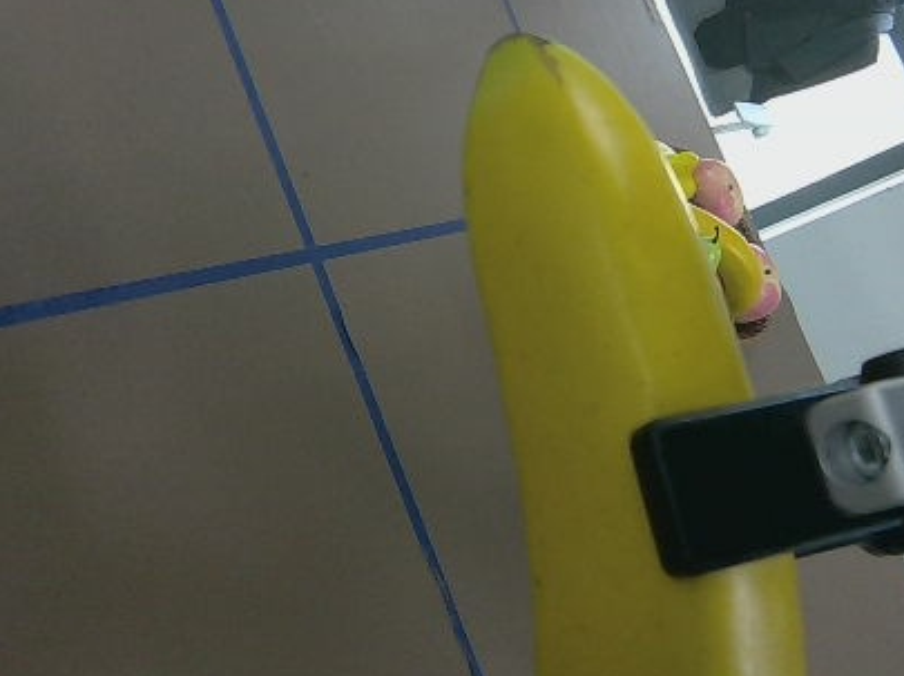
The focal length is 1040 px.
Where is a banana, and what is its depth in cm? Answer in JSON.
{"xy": [659, 668], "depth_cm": 15.5}
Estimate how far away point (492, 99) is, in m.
0.198
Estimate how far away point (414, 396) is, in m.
0.717
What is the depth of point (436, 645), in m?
0.645
